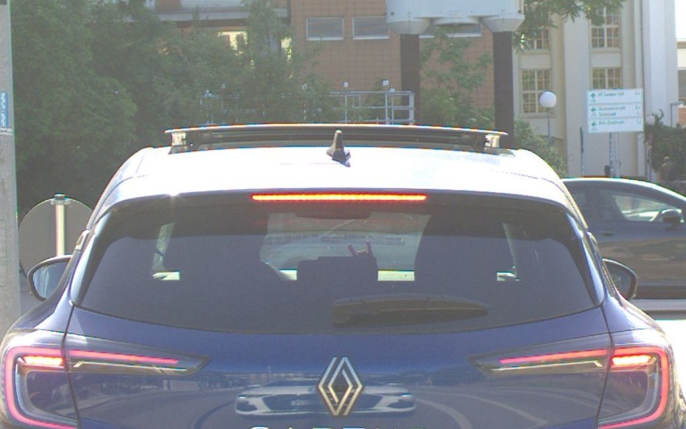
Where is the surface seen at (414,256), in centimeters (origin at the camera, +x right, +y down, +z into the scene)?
(16, 9, 501)

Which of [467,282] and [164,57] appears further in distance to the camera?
[164,57]

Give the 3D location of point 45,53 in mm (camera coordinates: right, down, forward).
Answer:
(-6899, -3704, 52706)

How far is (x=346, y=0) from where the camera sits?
261 feet

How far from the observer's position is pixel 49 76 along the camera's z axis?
204 feet

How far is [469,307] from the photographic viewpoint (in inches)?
195

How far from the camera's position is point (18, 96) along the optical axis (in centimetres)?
5357

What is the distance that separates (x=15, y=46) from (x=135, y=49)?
10156mm

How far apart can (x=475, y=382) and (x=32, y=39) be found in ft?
159

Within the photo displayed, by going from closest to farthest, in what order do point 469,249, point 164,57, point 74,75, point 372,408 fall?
point 372,408, point 469,249, point 74,75, point 164,57

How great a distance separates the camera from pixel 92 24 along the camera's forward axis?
2094 inches

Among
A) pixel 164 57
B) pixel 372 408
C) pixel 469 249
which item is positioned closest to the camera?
pixel 372 408

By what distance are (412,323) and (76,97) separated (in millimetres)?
48751

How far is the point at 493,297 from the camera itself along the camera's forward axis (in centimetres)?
496

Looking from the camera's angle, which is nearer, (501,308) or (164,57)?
(501,308)

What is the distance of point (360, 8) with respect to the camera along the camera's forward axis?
7944 centimetres

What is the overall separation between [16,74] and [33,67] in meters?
0.96

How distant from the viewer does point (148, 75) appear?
60.0m

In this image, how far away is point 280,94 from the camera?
4109 cm

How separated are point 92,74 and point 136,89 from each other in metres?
1.21

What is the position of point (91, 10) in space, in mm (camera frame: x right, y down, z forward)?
(-5956, -4803, 53712)

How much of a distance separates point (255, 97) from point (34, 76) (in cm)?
2041
